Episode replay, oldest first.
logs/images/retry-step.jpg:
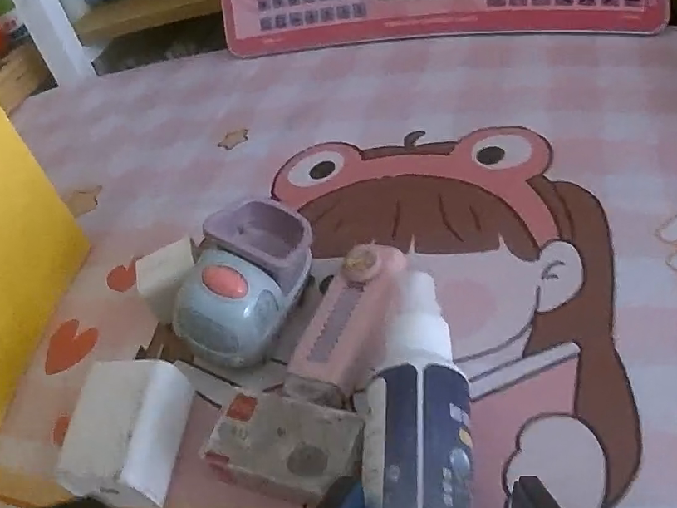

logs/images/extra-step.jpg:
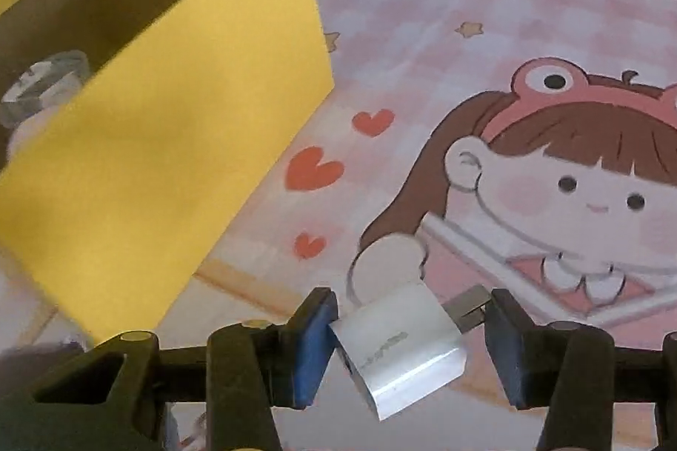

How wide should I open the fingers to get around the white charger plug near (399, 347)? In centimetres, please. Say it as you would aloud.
three centimetres

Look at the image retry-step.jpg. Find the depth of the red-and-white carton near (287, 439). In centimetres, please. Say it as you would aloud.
twenty centimetres

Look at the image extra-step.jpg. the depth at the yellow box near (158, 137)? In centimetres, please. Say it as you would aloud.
twenty-two centimetres

